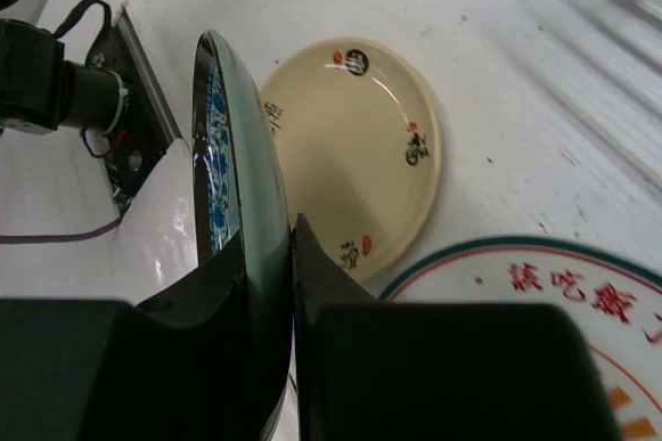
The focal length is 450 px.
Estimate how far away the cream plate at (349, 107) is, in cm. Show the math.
Actual size ≈ 13.9 cm
Edges: (333, 40), (386, 265)
Size in pixels = √((386 − 333)² + (265 − 40)²) = 231 px
Distance = focal length × actual size ÷ size in pixels = 450 × 13.9 ÷ 231 = 27.1 cm
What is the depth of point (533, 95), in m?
0.213
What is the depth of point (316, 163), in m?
0.292
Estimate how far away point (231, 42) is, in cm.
36.6
